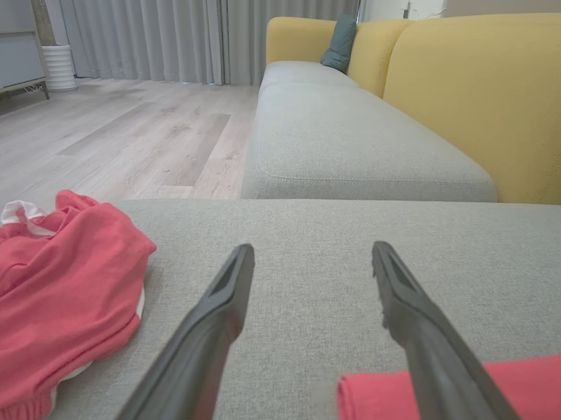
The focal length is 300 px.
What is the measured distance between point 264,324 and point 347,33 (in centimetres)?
237.3

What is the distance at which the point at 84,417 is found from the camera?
0.181 metres

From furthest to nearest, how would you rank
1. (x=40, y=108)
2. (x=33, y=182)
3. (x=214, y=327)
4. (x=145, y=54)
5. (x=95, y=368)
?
1. (x=145, y=54)
2. (x=40, y=108)
3. (x=33, y=182)
4. (x=95, y=368)
5. (x=214, y=327)

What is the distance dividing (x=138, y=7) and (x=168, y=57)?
514mm

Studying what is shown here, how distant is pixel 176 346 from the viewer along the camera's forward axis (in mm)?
66

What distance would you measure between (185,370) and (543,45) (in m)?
0.856

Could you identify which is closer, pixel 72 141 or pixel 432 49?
pixel 432 49

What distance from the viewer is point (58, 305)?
0.199m

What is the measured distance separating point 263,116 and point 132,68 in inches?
128.00

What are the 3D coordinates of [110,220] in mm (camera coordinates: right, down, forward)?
(-137, 9, 255)

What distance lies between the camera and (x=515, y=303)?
242 mm

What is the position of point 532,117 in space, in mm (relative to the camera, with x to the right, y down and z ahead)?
(532, -198, 580)

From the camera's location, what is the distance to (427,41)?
1.079 m

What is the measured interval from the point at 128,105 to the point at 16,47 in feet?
2.559

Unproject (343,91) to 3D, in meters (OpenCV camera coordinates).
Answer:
(0.276, -0.520, 1.318)

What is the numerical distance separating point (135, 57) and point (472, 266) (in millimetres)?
4029

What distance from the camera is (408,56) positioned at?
1.239m

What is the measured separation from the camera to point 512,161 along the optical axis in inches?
24.78

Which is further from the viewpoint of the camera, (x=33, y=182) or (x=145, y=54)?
(x=145, y=54)

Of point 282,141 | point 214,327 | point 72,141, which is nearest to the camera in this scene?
point 214,327

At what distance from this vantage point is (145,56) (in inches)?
136.26

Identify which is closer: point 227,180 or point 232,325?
point 232,325

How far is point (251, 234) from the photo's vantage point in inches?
13.59
